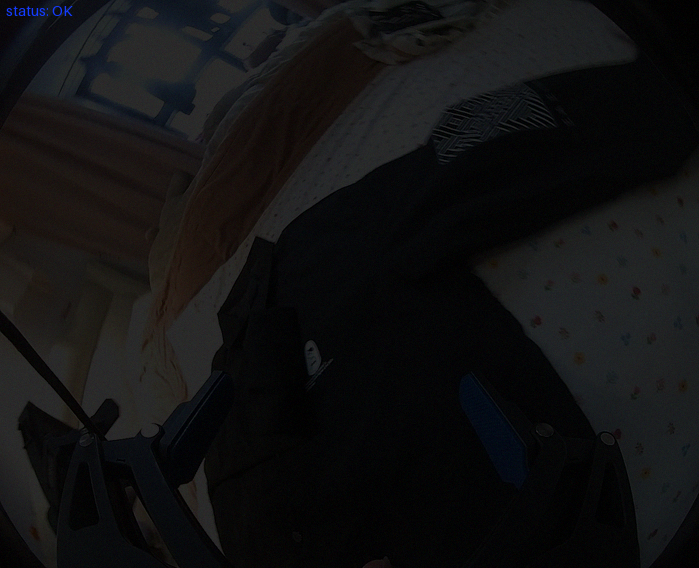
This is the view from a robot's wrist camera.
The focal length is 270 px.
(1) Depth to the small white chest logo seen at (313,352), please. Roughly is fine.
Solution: Depth: 29 cm.
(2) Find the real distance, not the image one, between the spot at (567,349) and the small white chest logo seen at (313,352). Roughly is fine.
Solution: My estimate is 24 cm.
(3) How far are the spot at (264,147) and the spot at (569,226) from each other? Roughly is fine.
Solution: roughly 59 cm
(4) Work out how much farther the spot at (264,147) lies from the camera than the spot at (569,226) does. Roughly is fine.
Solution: 39 cm.
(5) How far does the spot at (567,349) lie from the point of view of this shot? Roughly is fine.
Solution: The depth is 12 cm.
